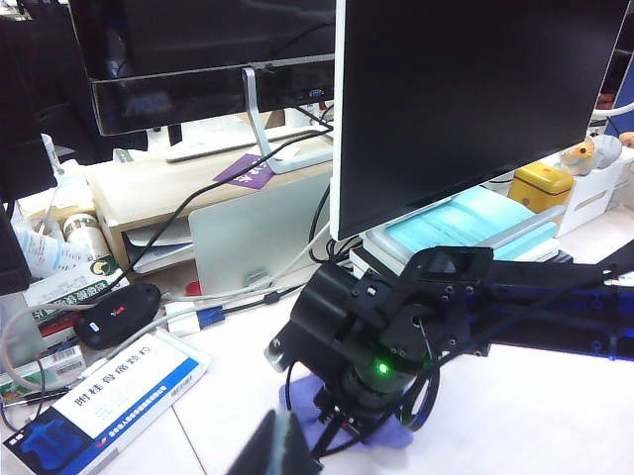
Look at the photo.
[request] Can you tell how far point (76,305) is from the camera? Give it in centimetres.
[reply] About 58.8 centimetres.
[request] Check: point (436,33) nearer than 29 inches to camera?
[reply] Yes.
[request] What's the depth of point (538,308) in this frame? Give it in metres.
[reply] About 0.268 metres.
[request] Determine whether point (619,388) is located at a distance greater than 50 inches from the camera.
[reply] No.
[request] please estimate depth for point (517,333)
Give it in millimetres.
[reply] About 280 millimetres.
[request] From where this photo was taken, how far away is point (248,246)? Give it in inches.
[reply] About 26.3 inches.
